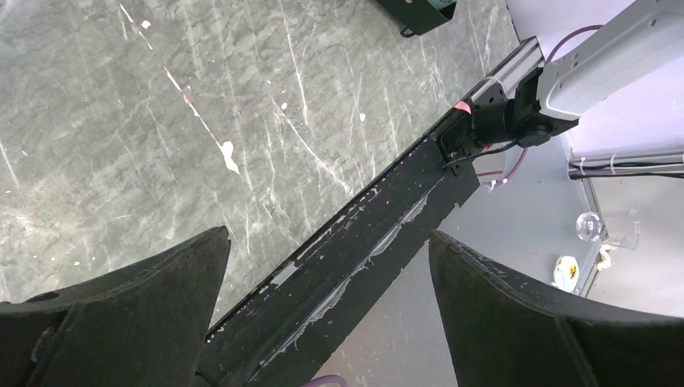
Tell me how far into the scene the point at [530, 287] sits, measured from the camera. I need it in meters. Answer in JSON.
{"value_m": 0.085}

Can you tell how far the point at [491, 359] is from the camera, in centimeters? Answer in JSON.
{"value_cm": 8.7}

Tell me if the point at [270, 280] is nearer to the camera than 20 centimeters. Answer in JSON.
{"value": false}

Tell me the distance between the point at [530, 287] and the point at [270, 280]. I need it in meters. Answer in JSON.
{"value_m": 0.311}

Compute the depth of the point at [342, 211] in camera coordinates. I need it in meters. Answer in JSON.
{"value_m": 0.419}

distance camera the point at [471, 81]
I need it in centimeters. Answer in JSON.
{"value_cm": 56.9}

